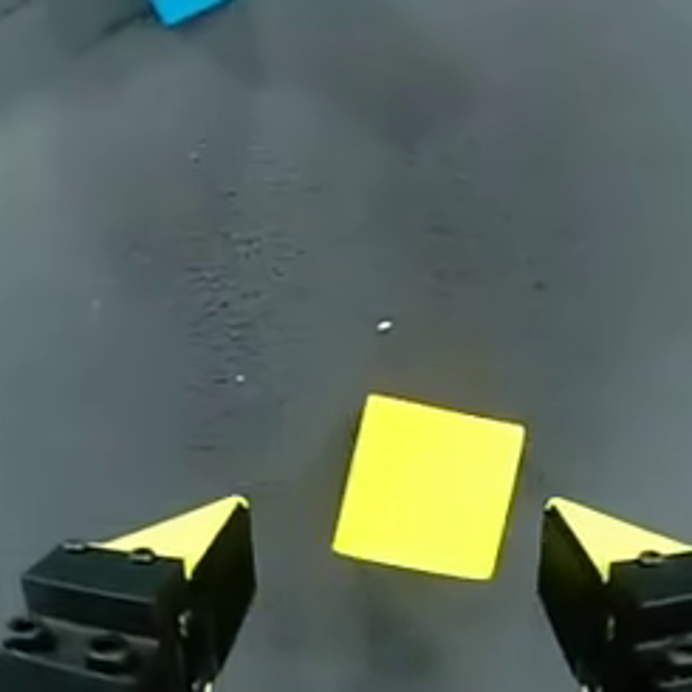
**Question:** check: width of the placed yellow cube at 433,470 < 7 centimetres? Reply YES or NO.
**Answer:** YES

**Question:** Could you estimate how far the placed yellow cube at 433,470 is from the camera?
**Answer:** 105 millimetres

